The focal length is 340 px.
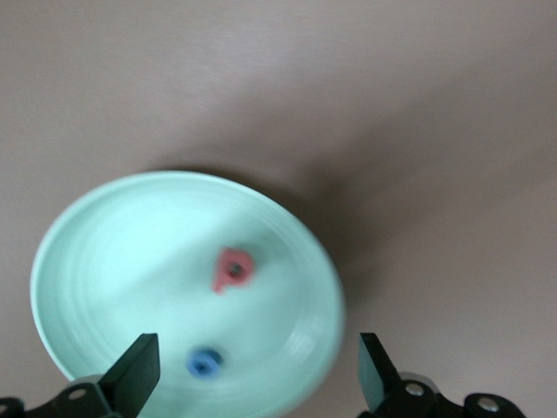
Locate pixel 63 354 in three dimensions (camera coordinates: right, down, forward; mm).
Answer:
(-147, 96, 226)

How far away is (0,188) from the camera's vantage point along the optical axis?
0.21m

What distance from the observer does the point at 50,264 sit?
8.11 inches

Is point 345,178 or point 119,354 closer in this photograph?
point 345,178

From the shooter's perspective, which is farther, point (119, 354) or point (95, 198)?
point (119, 354)

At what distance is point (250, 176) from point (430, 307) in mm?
164

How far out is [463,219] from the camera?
0.23m

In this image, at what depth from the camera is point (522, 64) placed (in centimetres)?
19.6

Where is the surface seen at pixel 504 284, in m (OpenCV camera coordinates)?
(0.162, 0.052, 0.243)

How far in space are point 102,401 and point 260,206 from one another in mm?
123

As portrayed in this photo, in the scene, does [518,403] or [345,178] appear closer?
[345,178]

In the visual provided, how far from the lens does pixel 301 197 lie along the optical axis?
0.22m

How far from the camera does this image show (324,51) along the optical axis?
19.2 centimetres

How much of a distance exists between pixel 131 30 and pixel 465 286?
0.895 feet

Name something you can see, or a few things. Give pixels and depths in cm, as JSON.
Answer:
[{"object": "green plate", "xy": [104, 235], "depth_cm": 21.3}]

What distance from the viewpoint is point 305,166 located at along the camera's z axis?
0.697 ft

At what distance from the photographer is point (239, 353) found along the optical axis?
0.818ft

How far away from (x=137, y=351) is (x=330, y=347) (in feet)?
0.45
